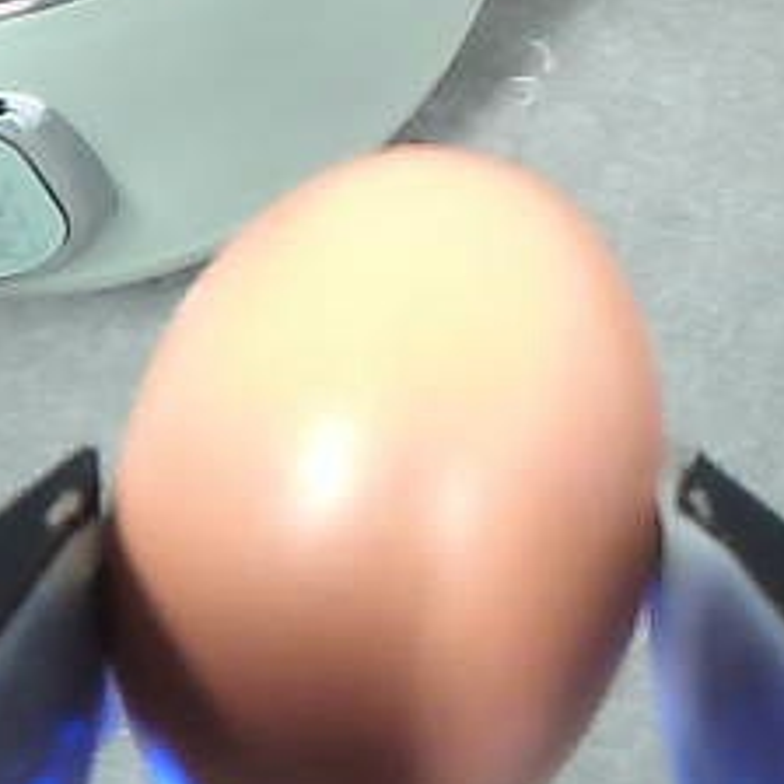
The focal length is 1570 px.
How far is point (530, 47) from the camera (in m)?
0.44
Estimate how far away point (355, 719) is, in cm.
10.3
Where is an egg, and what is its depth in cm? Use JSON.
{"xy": [379, 558], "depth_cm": 10.3}
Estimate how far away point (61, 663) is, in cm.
10.7
